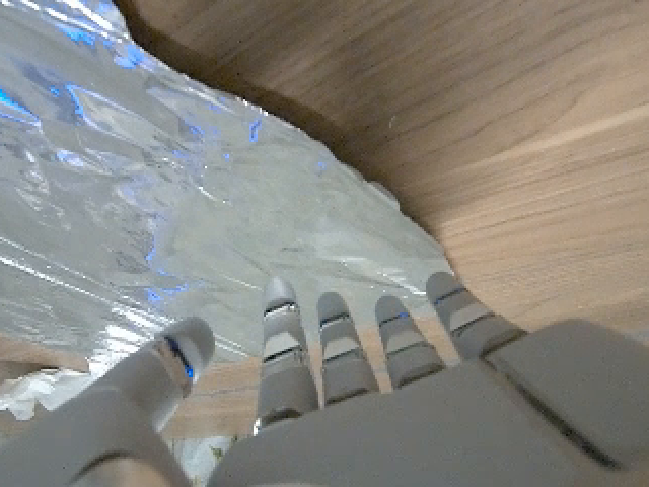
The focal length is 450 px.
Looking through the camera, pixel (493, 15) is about 14.3 centimeters away.
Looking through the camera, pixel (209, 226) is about 23.4 centimeters away.
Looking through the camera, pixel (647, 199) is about 21.3 centimeters away.
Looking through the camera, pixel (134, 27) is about 14.4 centimeters away.
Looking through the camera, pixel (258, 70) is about 15.7 centimeters away.
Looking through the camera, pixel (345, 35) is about 14.7 centimeters away.
